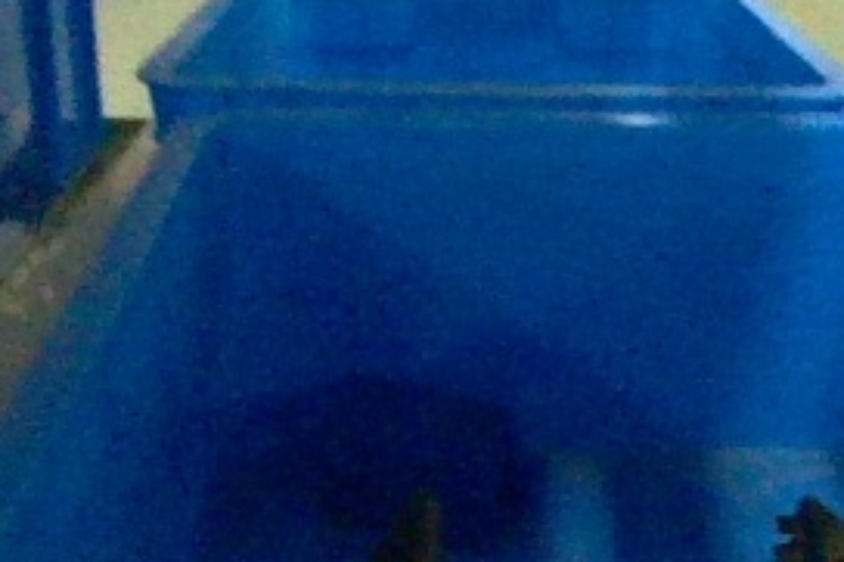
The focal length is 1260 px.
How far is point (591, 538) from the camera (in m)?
0.501
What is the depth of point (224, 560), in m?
0.477
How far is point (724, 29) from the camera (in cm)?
77.9
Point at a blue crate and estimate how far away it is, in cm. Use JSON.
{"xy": [411, 26], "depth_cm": 92.5}
